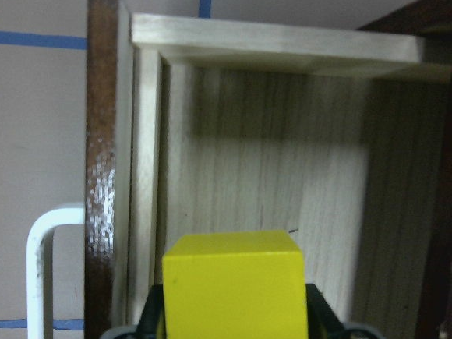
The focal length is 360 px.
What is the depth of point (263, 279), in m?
0.125
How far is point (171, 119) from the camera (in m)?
0.181
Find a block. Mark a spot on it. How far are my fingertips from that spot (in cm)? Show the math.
Where the fingertips would meet: pixel (232, 303), depth ~ 16.0 cm
Block: pixel (236, 300), depth ~ 12.6 cm
Ahead = object depth - fingertip depth = 12.6 - 16.0 = -3.4 cm
Right of the fingertips ~ -0.1 cm
Down from the fingertips ~ -1.3 cm
Total distance = sqrt(ahead**2 + right**2 + down**2) = sqrt((-3.4)**2 + (-0.1)**2 + (-1.3)**2) = 3.6 cm
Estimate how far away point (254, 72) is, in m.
0.182
